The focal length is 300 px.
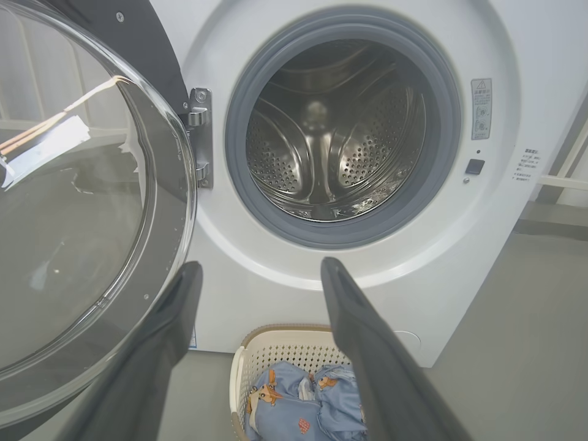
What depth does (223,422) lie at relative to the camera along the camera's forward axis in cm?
52.9

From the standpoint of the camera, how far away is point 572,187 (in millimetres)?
1348

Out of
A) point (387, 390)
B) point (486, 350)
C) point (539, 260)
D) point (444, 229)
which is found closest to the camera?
point (387, 390)

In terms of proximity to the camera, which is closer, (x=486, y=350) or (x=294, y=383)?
(x=294, y=383)

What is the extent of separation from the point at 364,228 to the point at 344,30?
287 millimetres

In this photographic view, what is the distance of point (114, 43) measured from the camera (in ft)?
0.758

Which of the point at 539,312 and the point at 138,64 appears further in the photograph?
the point at 539,312

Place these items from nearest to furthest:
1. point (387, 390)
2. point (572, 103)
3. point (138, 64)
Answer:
point (387, 390), point (138, 64), point (572, 103)

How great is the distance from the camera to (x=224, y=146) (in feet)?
1.356

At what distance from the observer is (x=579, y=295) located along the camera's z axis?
0.964m

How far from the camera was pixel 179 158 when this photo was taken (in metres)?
0.264

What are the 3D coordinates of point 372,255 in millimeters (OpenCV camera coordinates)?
(131, 59, 529)

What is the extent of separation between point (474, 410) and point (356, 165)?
56.9cm

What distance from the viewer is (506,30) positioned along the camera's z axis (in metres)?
0.350

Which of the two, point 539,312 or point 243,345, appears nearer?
point 243,345

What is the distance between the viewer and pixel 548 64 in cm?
36.8

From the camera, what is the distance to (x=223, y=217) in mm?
473

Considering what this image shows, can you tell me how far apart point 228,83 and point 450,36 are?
0.891ft

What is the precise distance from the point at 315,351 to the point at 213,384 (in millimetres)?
208

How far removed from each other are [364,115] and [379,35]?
14.61 inches

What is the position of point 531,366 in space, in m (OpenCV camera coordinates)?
(0.534, 0.330, 0.714)

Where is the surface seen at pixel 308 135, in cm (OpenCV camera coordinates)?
(3.4, -20.8, 73.9)

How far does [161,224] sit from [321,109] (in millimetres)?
520
